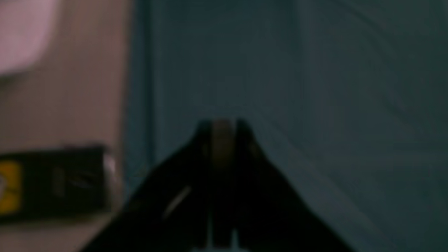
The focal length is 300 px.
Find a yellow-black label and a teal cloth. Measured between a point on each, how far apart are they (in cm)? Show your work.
Yellow-black label: pixel (35, 186), depth: about 27.5 cm
Teal cloth: pixel (388, 103), depth: about 26.9 cm
Difference across the image: about 33.0 cm
Depth difference = 27.5 - 26.9 = 0.6 cm
Total distance = sqrt(difference across the image^2 + depth difference^2) = sqrt(33.0^2 + 0.6^2) = 33.0 cm
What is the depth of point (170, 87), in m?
0.294
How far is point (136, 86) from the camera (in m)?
0.298
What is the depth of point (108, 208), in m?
0.266
